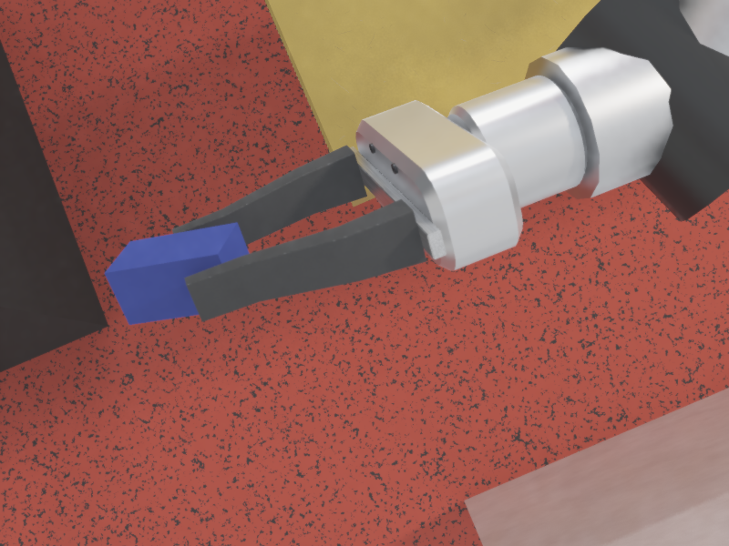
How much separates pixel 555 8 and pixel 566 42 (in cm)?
17.2

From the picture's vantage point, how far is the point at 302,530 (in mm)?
1288

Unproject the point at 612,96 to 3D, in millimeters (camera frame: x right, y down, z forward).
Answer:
(112, -79, 384)

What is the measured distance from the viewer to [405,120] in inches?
16.30

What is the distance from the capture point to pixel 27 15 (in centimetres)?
141.8

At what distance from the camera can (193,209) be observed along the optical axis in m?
1.36

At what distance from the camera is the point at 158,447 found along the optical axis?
51.80 inches

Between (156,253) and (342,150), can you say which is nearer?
(156,253)

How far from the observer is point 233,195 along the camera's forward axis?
53.51 inches

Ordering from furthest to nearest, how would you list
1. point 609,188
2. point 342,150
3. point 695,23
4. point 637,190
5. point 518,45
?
point 637,190
point 518,45
point 342,150
point 609,188
point 695,23

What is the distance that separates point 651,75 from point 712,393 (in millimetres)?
1010

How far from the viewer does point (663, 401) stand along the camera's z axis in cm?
128.1

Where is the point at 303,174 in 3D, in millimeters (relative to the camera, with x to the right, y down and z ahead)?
(-30, -50, 427)

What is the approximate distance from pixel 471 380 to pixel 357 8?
0.82m

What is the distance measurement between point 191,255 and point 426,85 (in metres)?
0.25

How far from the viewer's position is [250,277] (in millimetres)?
362

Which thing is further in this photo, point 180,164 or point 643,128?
point 180,164
